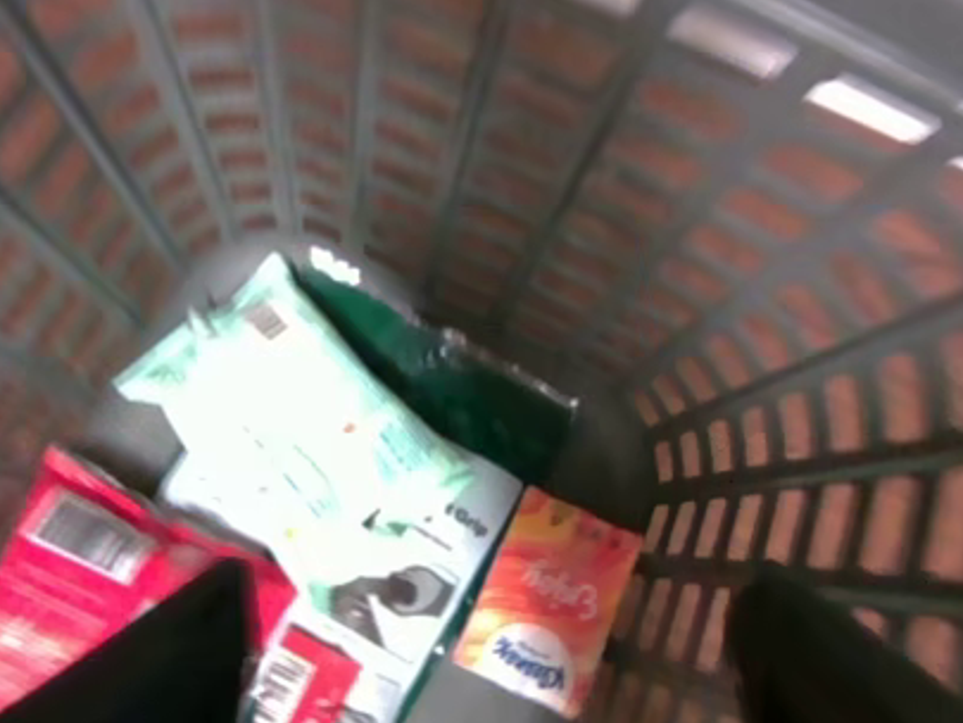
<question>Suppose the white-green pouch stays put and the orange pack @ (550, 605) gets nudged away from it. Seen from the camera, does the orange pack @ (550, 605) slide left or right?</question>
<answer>right</answer>
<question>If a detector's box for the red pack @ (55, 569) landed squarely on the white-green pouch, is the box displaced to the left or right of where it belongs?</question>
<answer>right</answer>
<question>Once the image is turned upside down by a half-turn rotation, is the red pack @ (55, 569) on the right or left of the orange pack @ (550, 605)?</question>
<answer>right</answer>
